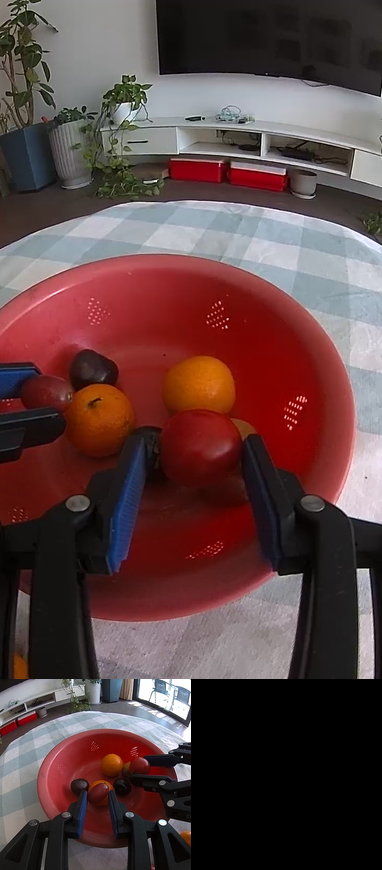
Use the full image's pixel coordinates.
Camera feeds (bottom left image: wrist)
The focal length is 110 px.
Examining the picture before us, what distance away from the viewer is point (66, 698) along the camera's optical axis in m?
1.398

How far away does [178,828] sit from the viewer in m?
0.127

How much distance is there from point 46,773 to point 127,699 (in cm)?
258.6

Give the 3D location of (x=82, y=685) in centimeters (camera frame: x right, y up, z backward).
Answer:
(-21.4, 144.7, -135.1)

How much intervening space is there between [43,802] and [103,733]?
0.158 metres

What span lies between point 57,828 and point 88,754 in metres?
0.162

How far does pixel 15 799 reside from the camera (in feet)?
0.548

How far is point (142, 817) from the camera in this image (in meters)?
0.129

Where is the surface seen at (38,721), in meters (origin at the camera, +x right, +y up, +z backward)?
(-0.915, 0.821, -1.423)

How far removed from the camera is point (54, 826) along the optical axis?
67 millimetres

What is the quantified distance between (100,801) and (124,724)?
11.41 inches

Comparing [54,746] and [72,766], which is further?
[54,746]

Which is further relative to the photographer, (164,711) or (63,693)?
(164,711)

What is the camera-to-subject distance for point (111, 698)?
5.705 ft

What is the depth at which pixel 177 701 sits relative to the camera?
1355mm

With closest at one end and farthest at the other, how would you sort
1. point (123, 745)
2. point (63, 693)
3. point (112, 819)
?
point (112, 819), point (123, 745), point (63, 693)

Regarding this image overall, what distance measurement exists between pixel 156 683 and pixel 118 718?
2.408 metres

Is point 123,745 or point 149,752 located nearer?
point 149,752

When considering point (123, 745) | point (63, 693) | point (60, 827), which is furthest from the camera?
point (63, 693)

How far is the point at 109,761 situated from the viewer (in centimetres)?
17.6

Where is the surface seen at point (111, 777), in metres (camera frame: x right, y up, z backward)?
(0.028, -0.006, -0.194)

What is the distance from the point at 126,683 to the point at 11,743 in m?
2.473

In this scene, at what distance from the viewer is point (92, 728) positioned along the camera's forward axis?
12.14 inches
